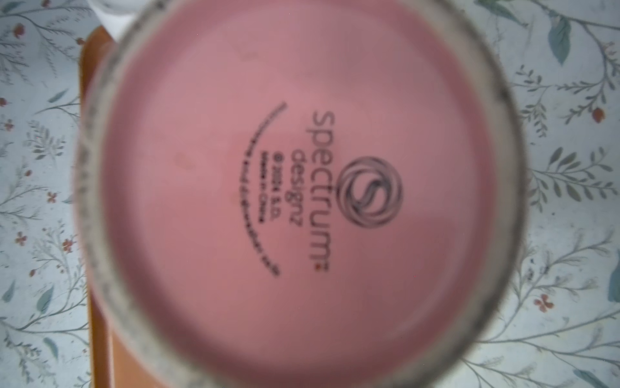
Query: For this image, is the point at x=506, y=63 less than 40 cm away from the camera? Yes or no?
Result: yes
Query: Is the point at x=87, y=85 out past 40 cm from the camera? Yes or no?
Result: no
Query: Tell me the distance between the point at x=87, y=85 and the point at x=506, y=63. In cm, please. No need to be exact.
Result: around 37 cm
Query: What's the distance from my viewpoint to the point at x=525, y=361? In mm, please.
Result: around 162 mm
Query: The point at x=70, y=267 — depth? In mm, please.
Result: around 218 mm
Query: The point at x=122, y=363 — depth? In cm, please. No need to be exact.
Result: around 20 cm
